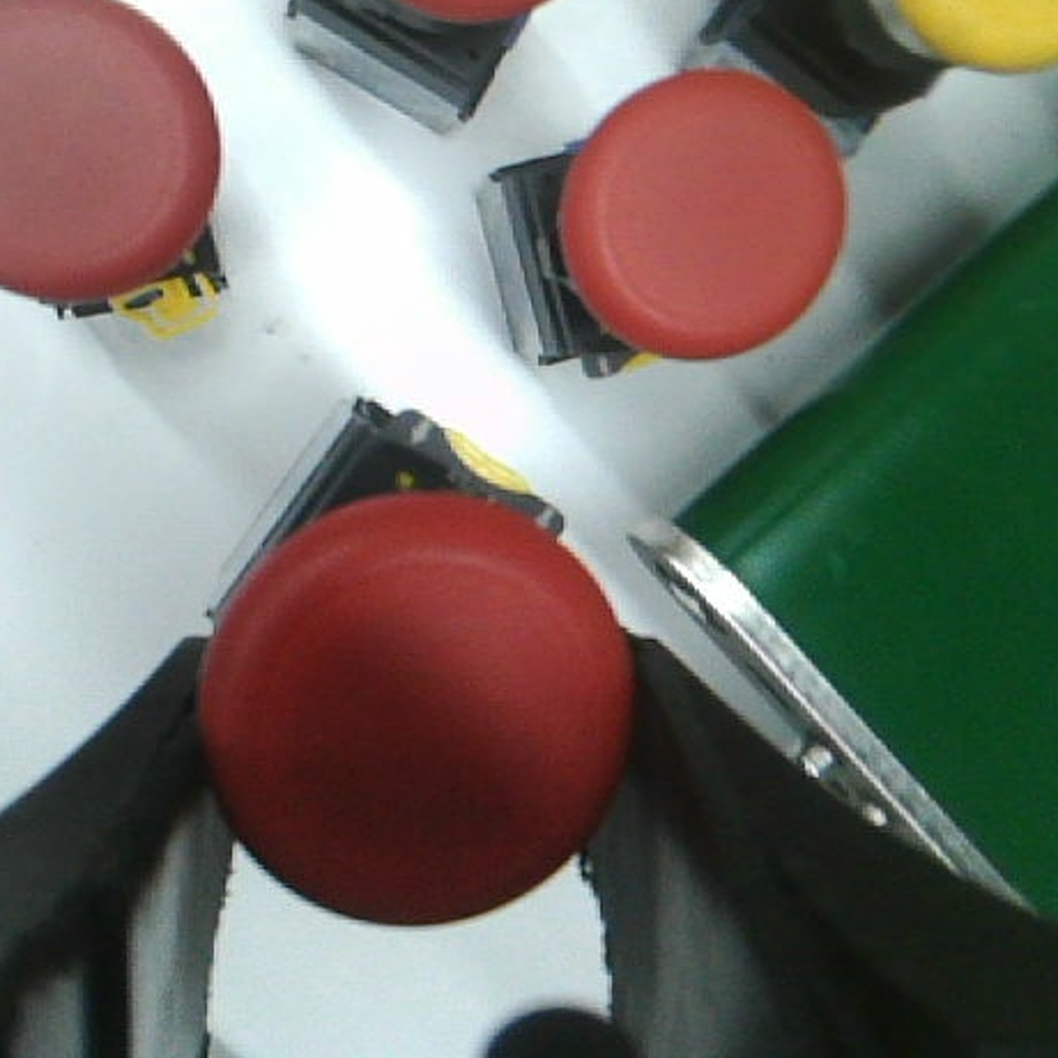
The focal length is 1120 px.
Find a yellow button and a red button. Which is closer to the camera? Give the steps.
Yellow button: at (1008, 12), depth ≈ 15.0 cm
Red button: at (417, 691), depth ≈ 10.3 cm
Depths: 10.3 < 15.0
Closer: red button
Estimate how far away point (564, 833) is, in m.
0.105
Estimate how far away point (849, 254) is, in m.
0.229
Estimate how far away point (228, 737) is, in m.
0.103
